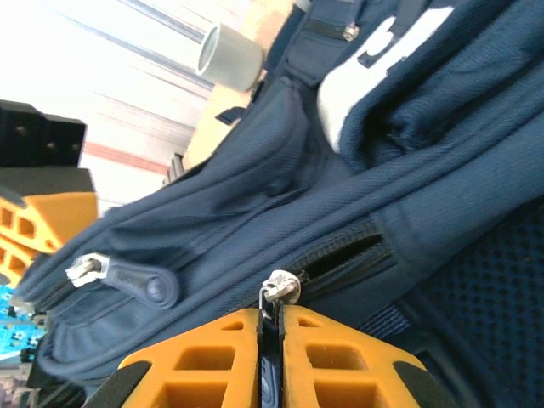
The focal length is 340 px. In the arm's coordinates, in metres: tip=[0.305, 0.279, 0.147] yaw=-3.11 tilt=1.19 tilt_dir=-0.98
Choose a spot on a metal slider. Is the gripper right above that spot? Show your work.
Metal slider: at (279, 286)
Going straight down, the gripper lands at: (272, 322)
Gap right in the picture ~ 0.000 m
Gap up in the picture ~ 0.010 m
Picture right, in the arm's axes = (cos(yaw), sin(yaw)) = (cos(-3.11), sin(-3.11)) = (-1.000, -0.032)
Picture up, in the arm's axes = (-sin(yaw), cos(yaw)) = (0.032, -1.000)
Move = gap right * picture right + gap up * picture up = 0.000 * (-1.000, -0.032) + 0.010 * (0.032, -1.000) = (0.000, -0.010) m
Target = tip + move = (0.305, 0.279) + (0.000, -0.010) = (0.305, 0.269) m
Distance to move = sqrt(0.000**2 + (-0.010)**2) = 0.010 m
Lined up (within 0.02 m)? 0.010 < 0.02, so yes
